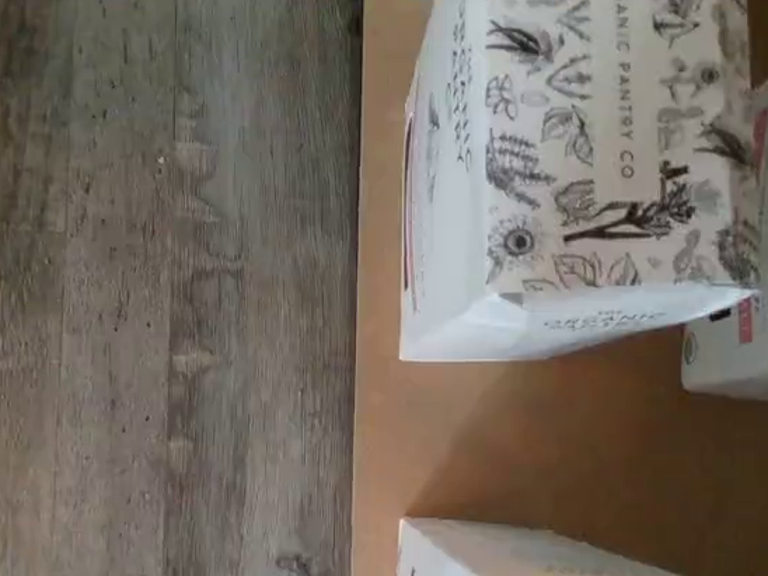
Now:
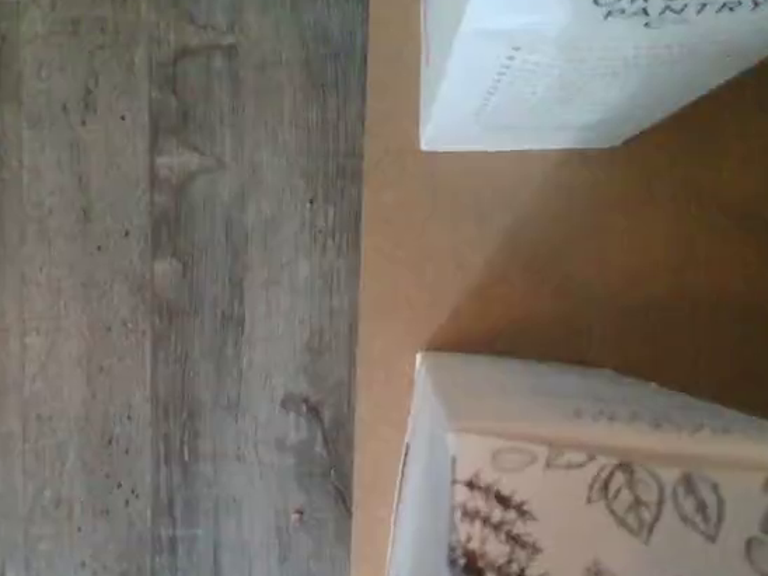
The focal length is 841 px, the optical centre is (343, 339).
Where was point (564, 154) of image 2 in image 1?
[506, 364]
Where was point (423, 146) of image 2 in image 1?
[402, 357]
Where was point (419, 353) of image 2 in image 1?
[402, 519]
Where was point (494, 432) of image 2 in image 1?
out of view
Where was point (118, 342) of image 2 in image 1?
[136, 511]
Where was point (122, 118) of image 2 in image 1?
[148, 325]
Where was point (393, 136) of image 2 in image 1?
[378, 349]
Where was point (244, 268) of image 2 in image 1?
[246, 446]
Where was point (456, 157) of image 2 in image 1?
[426, 365]
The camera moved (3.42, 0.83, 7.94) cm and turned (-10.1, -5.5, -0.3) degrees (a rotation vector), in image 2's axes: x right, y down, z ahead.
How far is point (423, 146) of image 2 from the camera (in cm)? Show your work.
In image 1: (402, 357)
Lens distortion: small
Corrected for the turn = (402, 357) rotated by (10.1, 5.5, 0.3) degrees = (486, 207)
Shift in x = 486 - 423 = 63 px
Pixels from centre = 486 - 343 = 143 px
Depth = (focal length × move right - pixels from centre × move ahead) / shift = (841 × 3.42 - 143 × 7.94) / 63 = (2876.22 - 1135.42) / 63 = 1740.8 / 63 = 27.6 cm
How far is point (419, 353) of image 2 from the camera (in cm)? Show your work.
In image 1: (402, 519)
Lens distortion: small
Corrected for the turn = (402, 519) rotated by (10.1, 5.5, 0.3) degrees = (481, 370)
Shift in x = 481 - 419 = 62 px
Pixels from centre = 481 - 343 = 138 px
Depth = (focal length × move right - pixels from centre × move ahead) / shift = (841 × 3.42 - 138 × 7.94) / 62 = (2876.22 - 1095.72) / 62 = 1780.5 / 62 = 28.7 cm
